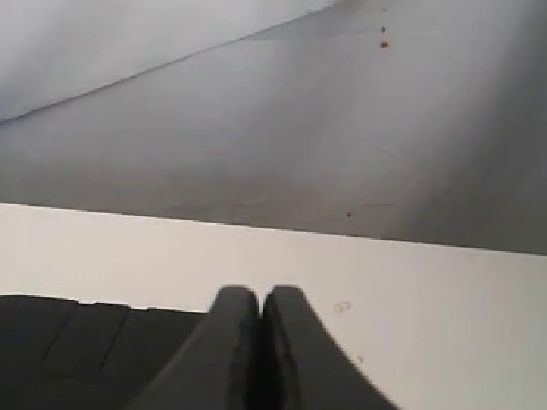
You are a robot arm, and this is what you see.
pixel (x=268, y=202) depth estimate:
41 inches
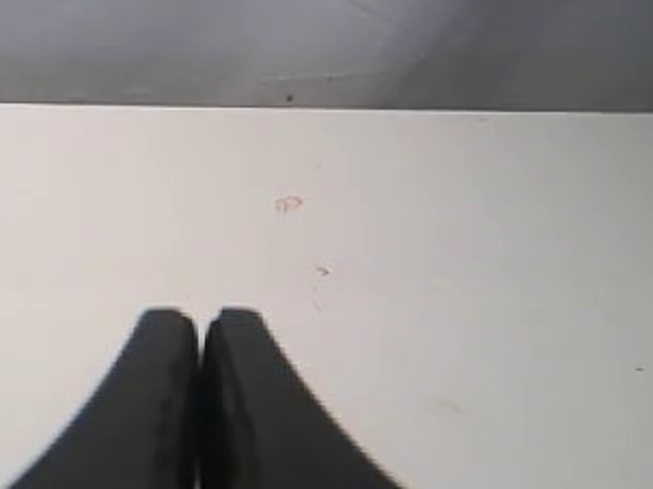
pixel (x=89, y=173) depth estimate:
24 inches
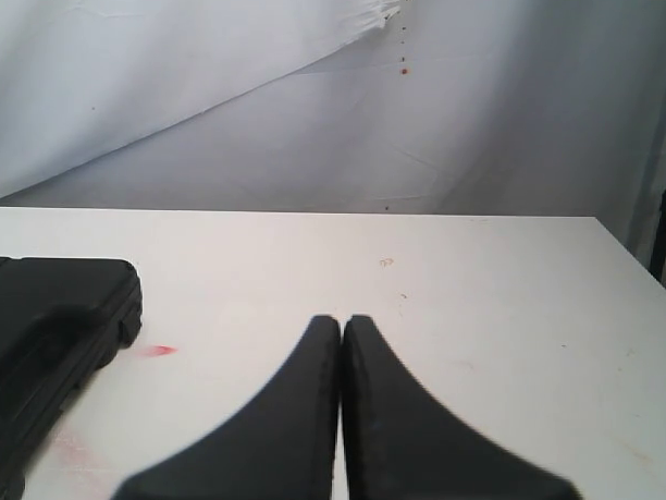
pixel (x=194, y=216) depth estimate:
27 inches
